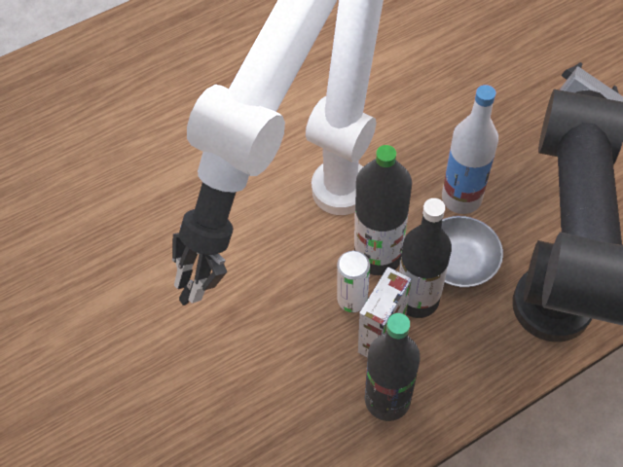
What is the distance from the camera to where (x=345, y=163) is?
144.3cm

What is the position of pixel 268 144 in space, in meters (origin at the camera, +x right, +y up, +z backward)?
(-0.053, 0.109, -1.018)

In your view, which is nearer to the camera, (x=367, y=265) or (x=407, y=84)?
(x=367, y=265)

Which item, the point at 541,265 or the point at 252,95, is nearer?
the point at 252,95

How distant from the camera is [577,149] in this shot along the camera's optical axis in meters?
1.215

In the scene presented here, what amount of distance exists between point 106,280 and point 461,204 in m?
0.657

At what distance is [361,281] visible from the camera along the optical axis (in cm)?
134.8

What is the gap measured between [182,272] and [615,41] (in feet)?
3.647

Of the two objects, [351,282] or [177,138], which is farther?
[177,138]

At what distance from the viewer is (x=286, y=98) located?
5.555 ft

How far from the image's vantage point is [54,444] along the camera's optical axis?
1346mm

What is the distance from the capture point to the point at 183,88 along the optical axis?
67.55 inches

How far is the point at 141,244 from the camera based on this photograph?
1530 millimetres

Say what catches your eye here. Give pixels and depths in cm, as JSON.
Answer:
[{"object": "bottle", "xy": [471, 156], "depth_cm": 138.6}]

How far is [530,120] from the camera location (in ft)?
5.402

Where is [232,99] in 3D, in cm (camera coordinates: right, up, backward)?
(-9.6, 16.2, -100.4)

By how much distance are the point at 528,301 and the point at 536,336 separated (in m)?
0.094

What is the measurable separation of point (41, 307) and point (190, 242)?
1.707 feet
